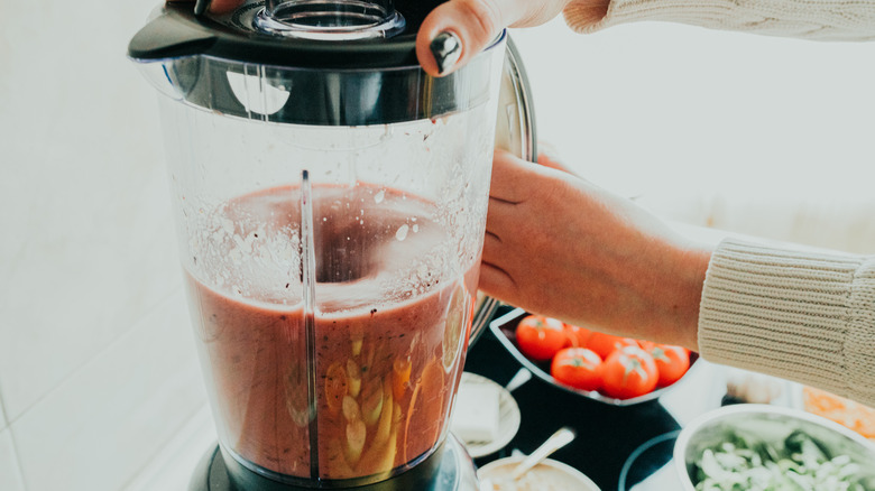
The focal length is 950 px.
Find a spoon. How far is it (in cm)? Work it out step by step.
Location: (544, 451)
Endpoints: (510, 478), (572, 429)
Apparent size = √((572 - 510)² + (478 - 429)²) = 79 px
True size ≈ 8.3 cm
Depth = focal length × true size / apparent size = 950 × 8.3 / 79 = 99.8 cm
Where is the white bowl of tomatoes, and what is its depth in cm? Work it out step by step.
Location: (591, 358)
Endpoints: (493, 331), (677, 380)
Apparent size = √((677 - 493)² + (380 - 331)²) = 190 px
True size ≈ 22.7 cm
Depth = focal length × true size / apparent size = 950 × 22.7 / 190 = 113.5 cm
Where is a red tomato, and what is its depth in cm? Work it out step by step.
Location: (577, 368)
Endpoints: (553, 360), (600, 376)
Apparent size = √((600 - 553)² + (376 - 360)²) = 50 px
True size ≈ 5.8 cm
Depth = focal length × true size / apparent size = 950 × 5.8 / 50 = 110.2 cm
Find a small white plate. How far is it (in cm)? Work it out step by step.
Location: (503, 419)
Endpoints: (493, 381), (496, 451)
Apparent size = √((496 - 493)² + (451 - 381)²) = 70 px
True size ≈ 7.7 cm
Depth = focal length × true size / apparent size = 950 × 7.7 / 70 = 104.5 cm
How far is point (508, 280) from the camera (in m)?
0.924
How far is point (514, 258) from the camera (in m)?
0.921
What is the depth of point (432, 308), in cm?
68.4
